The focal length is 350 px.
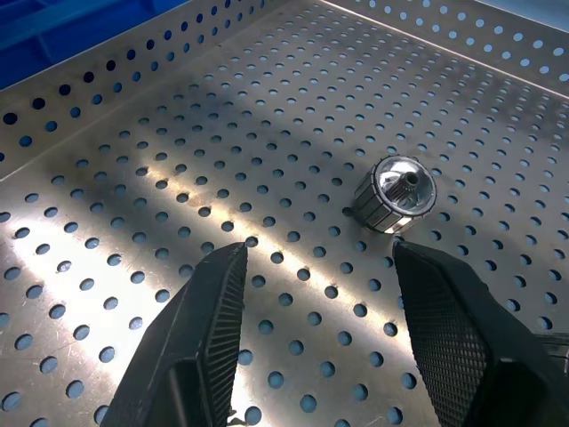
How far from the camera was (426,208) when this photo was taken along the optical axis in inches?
7.97

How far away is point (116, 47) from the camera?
231mm

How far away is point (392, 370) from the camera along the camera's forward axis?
0.18 metres

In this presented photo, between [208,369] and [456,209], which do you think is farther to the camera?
[456,209]

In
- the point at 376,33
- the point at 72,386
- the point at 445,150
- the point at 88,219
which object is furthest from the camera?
the point at 376,33

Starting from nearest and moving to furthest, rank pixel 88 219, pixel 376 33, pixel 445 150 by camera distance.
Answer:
pixel 88 219, pixel 445 150, pixel 376 33

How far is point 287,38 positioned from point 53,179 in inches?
9.42

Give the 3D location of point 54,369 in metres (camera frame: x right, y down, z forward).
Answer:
(-0.106, 0.073, 0.162)

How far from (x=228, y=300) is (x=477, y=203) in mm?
228

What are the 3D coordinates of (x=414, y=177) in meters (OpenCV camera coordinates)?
(0.081, -0.022, 0.211)

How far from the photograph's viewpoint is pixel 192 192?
8.81 inches

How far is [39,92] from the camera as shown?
20.5 cm

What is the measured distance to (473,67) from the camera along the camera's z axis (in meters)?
0.35

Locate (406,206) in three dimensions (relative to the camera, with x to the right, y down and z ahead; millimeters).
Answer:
(75, -4, 207)

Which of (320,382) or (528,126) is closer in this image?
(320,382)

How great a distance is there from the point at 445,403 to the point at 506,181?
0.24 meters

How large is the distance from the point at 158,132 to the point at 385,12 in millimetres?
271

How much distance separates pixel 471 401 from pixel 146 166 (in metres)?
0.22

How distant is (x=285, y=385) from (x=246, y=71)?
24.5cm

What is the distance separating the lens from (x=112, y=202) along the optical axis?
8.42 inches

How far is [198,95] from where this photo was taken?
0.28 metres

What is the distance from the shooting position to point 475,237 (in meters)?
0.23

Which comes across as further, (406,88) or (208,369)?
(406,88)
